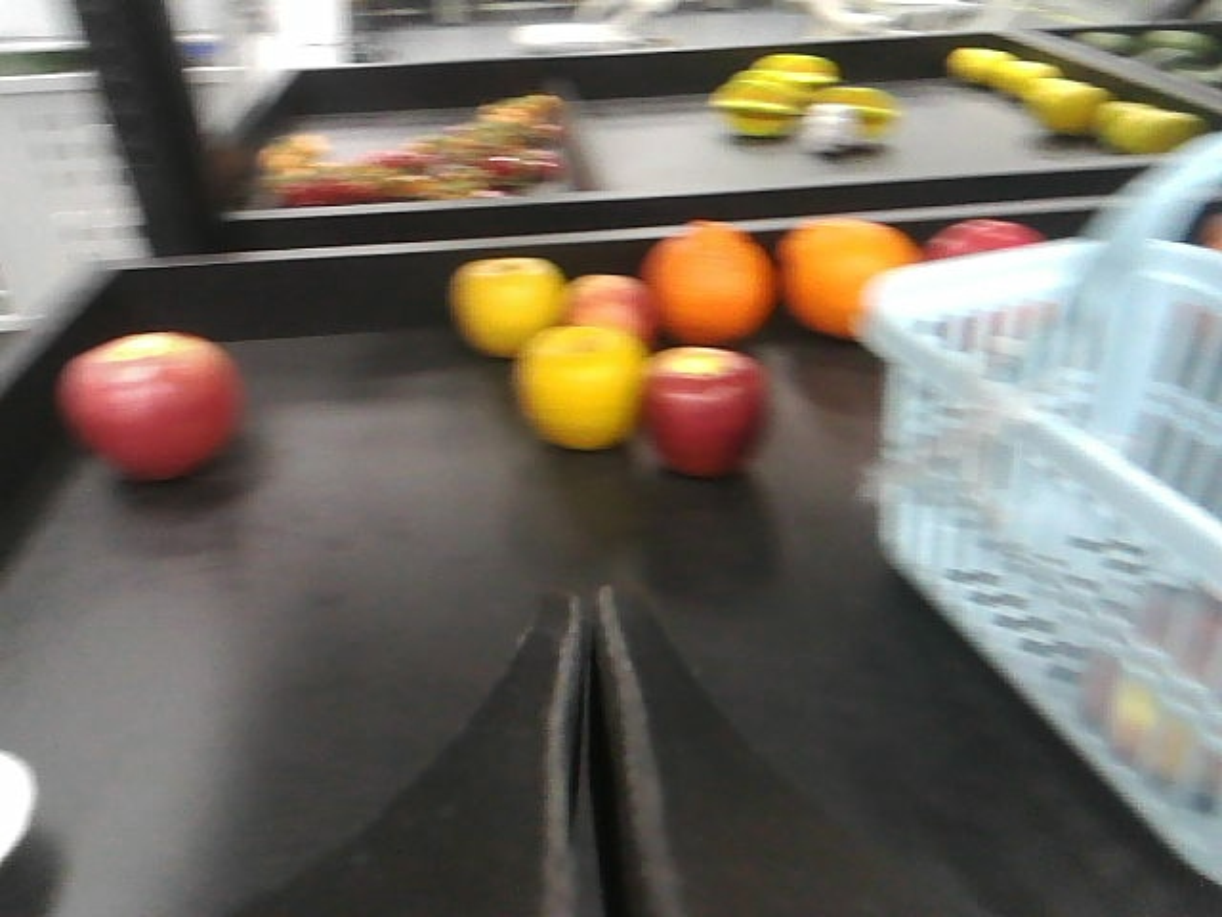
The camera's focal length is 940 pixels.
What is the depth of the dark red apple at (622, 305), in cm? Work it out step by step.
Actual size: about 7.3 cm
Opposite edges: (565, 290), (657, 315)
Size in pixels = sqrt((657 - 565)^2 + (315 - 290)^2) = 95 px
Depth = focal length * actual size / size in pixels = 940 * 7.3 / 95 = 72.2 cm
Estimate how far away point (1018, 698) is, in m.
0.43
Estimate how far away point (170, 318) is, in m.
0.78
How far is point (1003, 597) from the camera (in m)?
0.41
